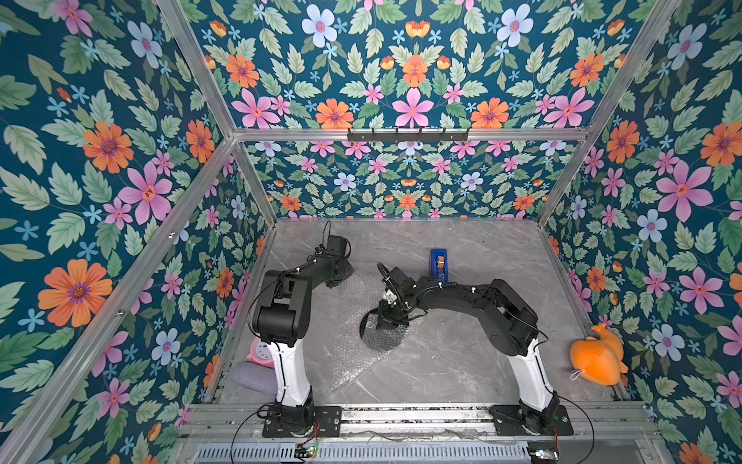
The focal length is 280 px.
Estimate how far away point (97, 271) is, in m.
0.542
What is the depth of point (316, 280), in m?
0.653
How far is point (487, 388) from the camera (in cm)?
80.9
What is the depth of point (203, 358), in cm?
84.7
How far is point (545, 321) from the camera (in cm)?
93.5
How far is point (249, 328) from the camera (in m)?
0.925
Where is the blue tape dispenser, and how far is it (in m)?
(439, 257), 1.016 m
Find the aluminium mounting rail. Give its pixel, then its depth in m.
(401, 421), 0.762 m
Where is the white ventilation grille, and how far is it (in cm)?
(246, 451), 71.4 cm
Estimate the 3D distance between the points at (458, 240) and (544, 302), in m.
0.383
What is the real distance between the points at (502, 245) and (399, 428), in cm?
76.0
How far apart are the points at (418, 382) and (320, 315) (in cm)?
38.2
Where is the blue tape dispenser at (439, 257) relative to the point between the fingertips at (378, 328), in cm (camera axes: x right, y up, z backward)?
21.3, 22.5, -9.8
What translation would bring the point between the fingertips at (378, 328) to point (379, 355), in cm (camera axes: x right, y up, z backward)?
0.6, -6.0, 7.8
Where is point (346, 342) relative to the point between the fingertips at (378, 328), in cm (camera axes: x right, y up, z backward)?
-10.0, -3.5, 3.1
